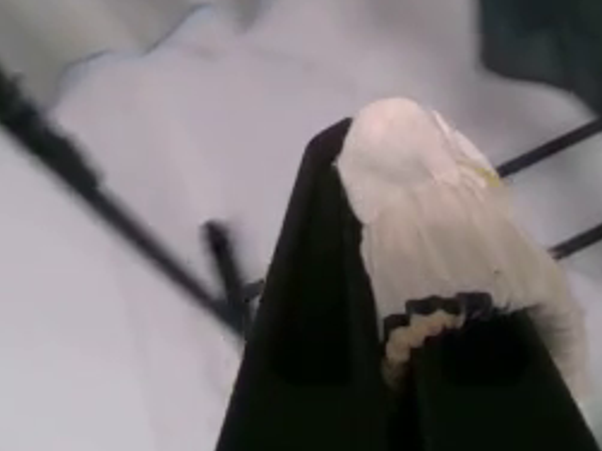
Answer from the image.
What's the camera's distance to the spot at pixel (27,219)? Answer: Roughly 128.9 centimeters from the viewpoint.
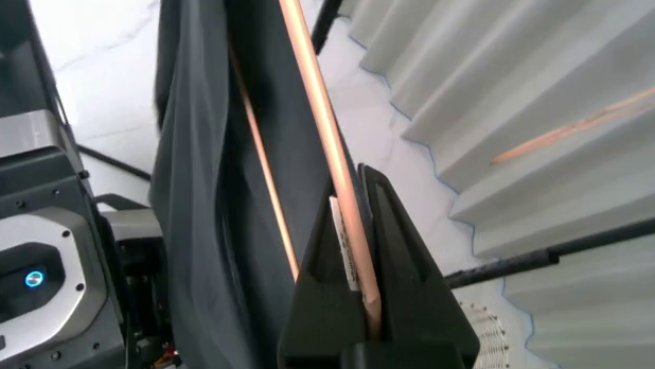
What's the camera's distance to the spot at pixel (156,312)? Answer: Roughly 83.5 centimeters from the viewpoint.
